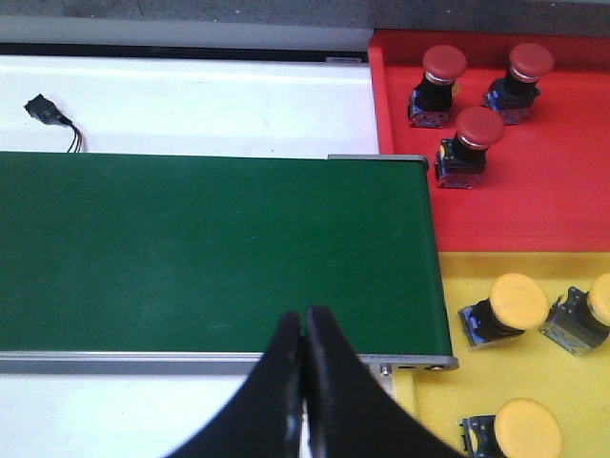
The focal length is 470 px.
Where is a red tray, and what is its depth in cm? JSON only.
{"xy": [540, 199], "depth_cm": 43.0}
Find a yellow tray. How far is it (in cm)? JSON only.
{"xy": [532, 367], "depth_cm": 36.0}
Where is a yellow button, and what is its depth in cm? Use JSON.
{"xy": [528, 433], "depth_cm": 26.9}
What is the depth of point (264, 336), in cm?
29.8
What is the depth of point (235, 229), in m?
0.333
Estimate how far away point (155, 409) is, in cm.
33.8
